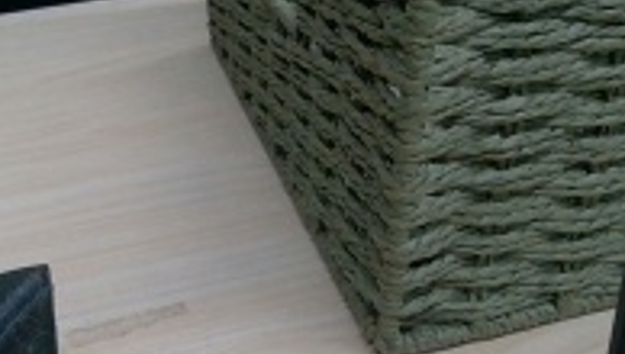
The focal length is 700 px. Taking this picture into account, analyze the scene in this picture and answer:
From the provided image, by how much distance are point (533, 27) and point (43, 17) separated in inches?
14.06

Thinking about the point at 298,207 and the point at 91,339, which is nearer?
the point at 91,339

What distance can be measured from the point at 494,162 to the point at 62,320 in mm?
149

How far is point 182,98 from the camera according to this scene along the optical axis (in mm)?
358

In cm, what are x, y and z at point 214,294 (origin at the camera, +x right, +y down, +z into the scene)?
(-3.5, 4.1, 24.2)

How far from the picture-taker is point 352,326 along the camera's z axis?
229 mm

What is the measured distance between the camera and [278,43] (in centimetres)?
26.8

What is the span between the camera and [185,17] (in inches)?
17.38

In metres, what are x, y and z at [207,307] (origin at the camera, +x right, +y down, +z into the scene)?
(-0.036, 0.045, 0.237)

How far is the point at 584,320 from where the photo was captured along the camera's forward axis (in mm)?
231

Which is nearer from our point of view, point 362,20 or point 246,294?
point 362,20

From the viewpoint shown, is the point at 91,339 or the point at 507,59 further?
the point at 91,339

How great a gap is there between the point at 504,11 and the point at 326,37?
65 mm

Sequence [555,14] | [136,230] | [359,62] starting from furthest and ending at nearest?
[136,230]
[359,62]
[555,14]

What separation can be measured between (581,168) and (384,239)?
59mm

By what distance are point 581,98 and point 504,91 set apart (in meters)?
0.02

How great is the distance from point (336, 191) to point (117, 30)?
0.25m

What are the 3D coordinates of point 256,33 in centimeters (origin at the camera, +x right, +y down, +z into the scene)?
(-2.4, -6.0, 30.3)

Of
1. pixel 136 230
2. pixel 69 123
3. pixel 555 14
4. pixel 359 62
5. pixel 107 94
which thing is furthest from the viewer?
pixel 107 94

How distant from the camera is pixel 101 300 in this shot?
23.9 centimetres

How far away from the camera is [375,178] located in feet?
0.65

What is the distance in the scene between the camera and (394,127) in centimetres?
17.6

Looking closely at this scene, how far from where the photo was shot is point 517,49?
0.17 meters
